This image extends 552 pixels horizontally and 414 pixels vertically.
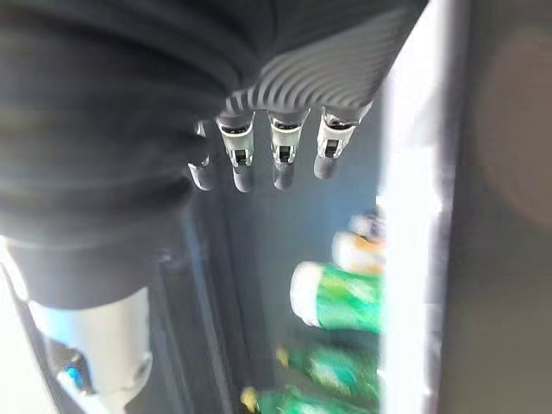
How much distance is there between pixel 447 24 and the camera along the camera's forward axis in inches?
5.15

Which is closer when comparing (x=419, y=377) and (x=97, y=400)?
(x=97, y=400)

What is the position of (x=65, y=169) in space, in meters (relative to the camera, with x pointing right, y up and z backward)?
(-0.033, 0.009, -0.046)

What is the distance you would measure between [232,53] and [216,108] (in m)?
0.02

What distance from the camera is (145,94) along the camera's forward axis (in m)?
0.05

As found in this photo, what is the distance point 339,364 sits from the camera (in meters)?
0.46

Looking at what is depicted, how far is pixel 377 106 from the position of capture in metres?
0.38

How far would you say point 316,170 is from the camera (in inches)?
6.00

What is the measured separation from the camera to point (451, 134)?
0.15m

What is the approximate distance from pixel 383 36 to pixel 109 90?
5.7 centimetres

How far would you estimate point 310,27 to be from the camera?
2.11 inches

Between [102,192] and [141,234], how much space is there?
0.044ft

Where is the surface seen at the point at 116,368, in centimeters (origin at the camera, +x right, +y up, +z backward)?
(-3.6, -3.7, -6.8)

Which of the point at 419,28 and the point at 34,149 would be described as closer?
the point at 34,149

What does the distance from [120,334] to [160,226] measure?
1.08 inches

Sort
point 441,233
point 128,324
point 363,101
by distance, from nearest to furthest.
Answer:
point 128,324 → point 363,101 → point 441,233

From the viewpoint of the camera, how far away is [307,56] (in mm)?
62

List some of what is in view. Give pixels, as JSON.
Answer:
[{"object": "green jar", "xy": [341, 297]}]
